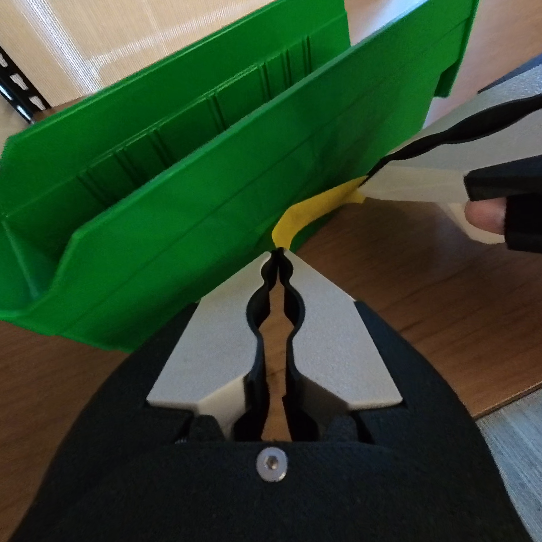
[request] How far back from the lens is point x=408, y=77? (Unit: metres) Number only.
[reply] 0.161
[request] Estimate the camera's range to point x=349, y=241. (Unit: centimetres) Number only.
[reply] 18.6
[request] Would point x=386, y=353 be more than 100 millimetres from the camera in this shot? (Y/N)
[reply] N
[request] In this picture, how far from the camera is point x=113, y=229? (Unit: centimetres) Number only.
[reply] 8.8
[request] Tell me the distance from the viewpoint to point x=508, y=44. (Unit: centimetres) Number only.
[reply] 29.0
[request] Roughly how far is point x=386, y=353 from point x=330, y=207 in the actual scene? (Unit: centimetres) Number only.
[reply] 11.3
